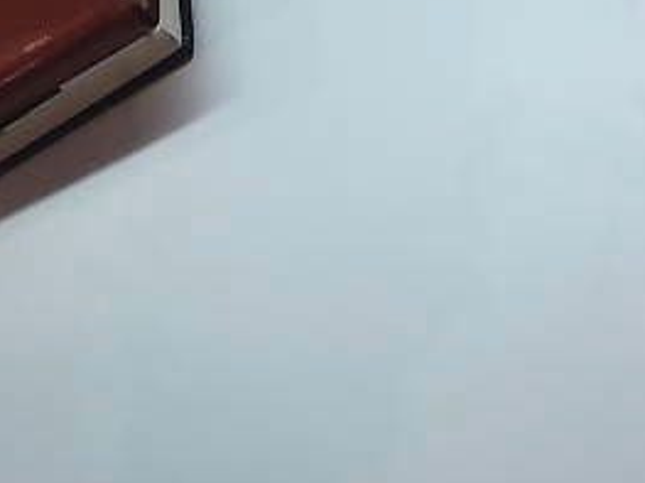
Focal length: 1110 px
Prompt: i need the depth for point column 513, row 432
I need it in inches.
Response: 12 in

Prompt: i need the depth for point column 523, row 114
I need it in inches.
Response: 13 in

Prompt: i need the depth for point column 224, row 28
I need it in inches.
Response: 16 in

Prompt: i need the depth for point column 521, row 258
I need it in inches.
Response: 12 in

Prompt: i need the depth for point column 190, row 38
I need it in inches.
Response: 17 in

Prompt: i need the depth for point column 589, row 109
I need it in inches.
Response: 12 in

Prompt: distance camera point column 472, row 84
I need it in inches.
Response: 13 in

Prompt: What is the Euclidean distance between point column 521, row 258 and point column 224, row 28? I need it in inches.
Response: 6 in

